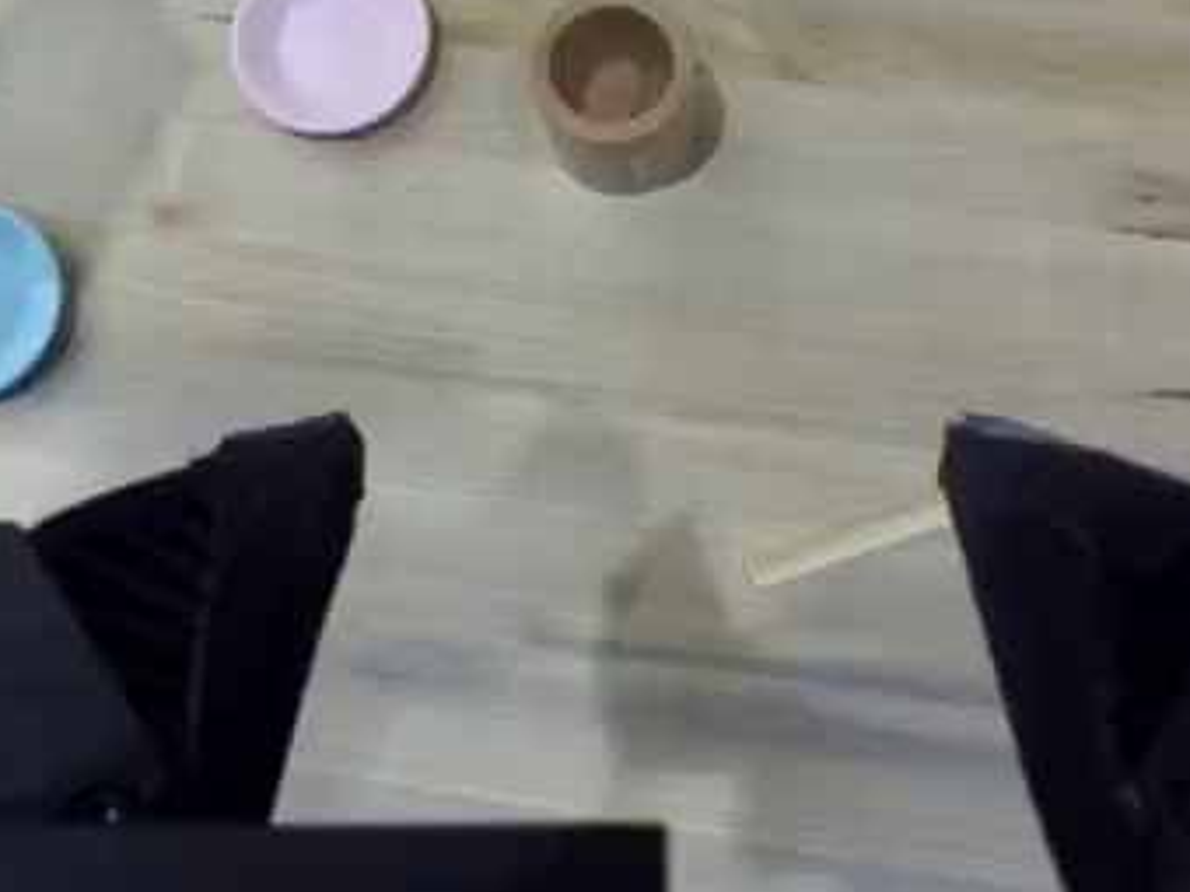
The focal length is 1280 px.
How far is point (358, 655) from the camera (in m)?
0.468
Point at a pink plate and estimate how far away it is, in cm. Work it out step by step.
Pixel: (330, 22)
Endpoints: (232, 40), (432, 40)
Apparent span = 432 − 232 = 200 px
Actual span ≈ 8.0 cm
Distance = focal length × actual span / apparent span = 1280 × 8.0 / 200 = 51.2 cm
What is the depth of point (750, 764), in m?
0.452
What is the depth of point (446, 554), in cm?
47.2
